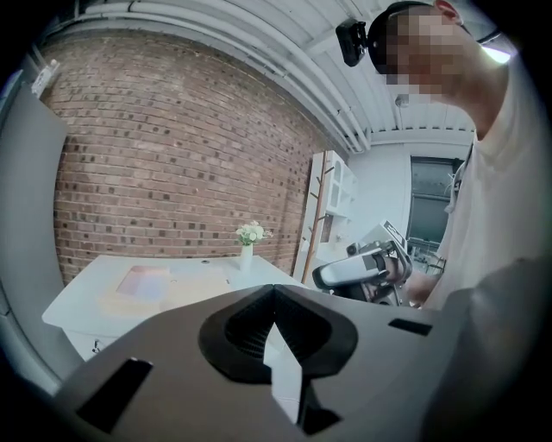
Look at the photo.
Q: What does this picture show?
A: It shows a fisheye view of a room where a person in a white top and head-mounted gear stands near a handheld gripper device, with a white table and a brick wall behind.
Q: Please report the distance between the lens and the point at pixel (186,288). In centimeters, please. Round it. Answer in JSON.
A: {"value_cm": 49}
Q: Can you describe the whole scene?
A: A wide-angle camera looks out over a grey gripper body with black parts into a bright room with a white ceiling. A white table holding a vase of pale flowers stands by a wall, with a white cabinet further along. On the right, a person in a white top, whose face is blurred out, is beside another mechanical device.
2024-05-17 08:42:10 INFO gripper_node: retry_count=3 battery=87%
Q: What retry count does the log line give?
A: The log line gives a retry count of 3.
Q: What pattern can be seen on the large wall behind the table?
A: It has a pattern of reddish-brown bricks laid in rows with lighter mortar lines.
